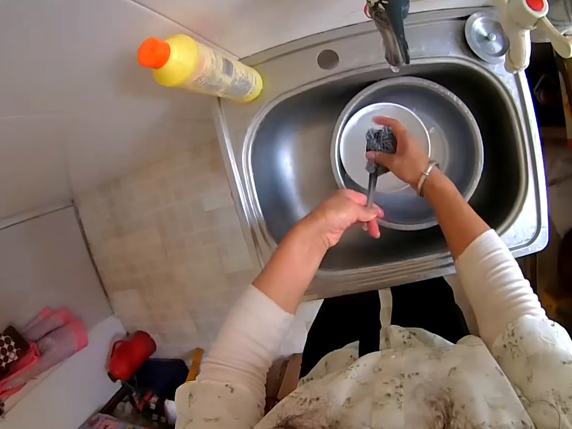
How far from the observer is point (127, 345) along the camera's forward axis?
4.628 feet

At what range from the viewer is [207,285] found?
152.1 cm

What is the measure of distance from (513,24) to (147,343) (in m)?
1.94

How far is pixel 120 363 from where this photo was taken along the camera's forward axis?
133.1cm

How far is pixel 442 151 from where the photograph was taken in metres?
0.52

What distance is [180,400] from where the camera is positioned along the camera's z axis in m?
0.28

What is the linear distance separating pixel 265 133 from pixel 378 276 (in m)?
0.30

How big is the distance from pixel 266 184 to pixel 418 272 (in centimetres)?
29.6

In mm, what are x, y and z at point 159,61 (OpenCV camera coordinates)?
(-116, -135, 244)

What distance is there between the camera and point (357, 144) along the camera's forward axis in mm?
515

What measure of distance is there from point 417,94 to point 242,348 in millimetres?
469

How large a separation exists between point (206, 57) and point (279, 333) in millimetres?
331

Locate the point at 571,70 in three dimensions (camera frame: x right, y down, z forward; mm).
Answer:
(490, -264, 342)

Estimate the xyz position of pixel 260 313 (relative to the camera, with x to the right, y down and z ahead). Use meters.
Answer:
(-0.032, 0.117, 0.366)

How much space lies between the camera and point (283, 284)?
0.38 metres

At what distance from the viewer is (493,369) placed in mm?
209

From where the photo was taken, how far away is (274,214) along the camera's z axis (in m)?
0.57

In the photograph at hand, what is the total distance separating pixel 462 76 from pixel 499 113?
8.2cm
